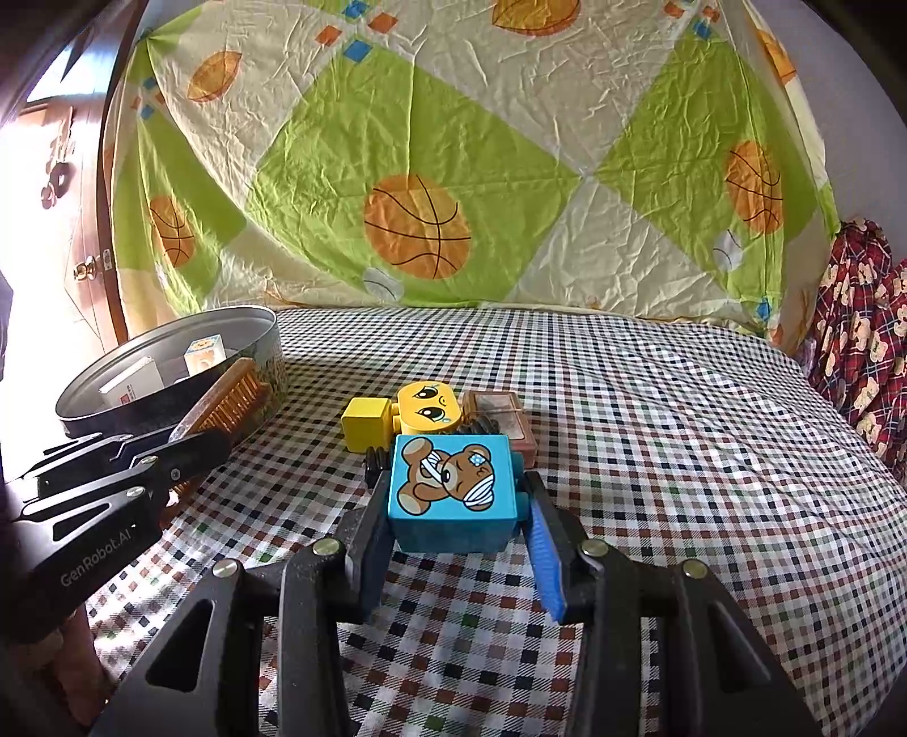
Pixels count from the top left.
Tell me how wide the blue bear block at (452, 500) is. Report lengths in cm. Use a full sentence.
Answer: The blue bear block at (452, 500) has a width of 3.7 cm.
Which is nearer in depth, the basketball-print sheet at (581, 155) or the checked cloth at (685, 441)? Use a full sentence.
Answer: Out of the basketball-print sheet at (581, 155) and the checked cloth at (685, 441), closest to the camera is the checked cloth.
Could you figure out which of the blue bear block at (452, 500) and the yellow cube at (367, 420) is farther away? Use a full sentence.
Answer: Out of the blue bear block at (452, 500) and the yellow cube at (367, 420), the one further from the camera is the yellow cube.
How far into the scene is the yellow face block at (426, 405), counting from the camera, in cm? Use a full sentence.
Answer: From the viewpoint of this photo, the yellow face block at (426, 405) is 22.0 cm away.
